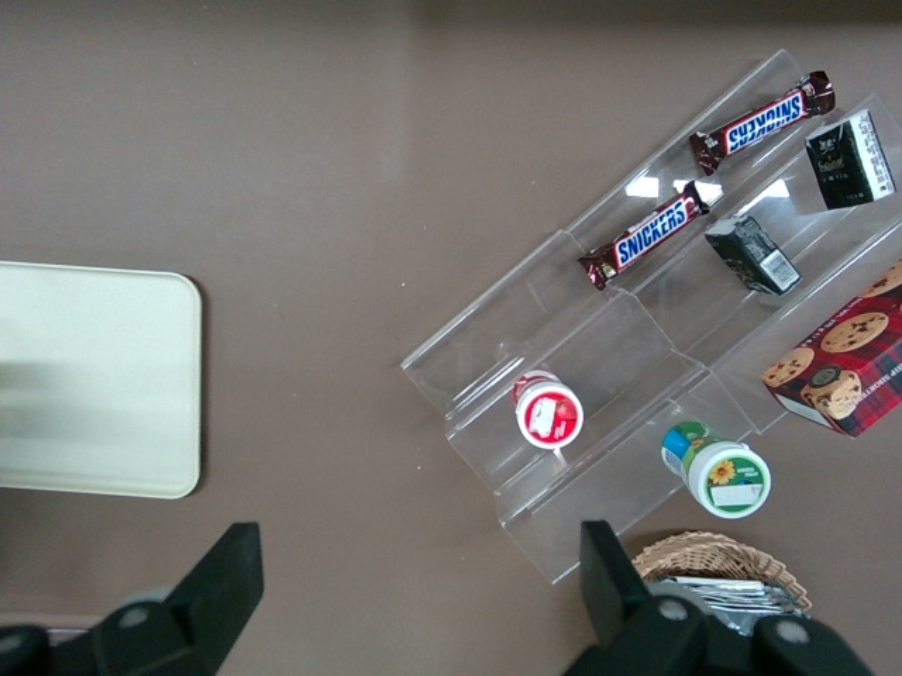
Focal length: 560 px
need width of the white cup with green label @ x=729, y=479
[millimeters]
48 mm
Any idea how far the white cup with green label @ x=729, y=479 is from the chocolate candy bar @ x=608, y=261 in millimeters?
226 mm
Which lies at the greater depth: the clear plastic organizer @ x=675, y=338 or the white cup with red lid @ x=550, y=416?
the clear plastic organizer
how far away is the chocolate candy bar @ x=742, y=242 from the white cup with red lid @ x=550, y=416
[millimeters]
233 mm
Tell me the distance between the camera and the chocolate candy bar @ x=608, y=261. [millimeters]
524 mm
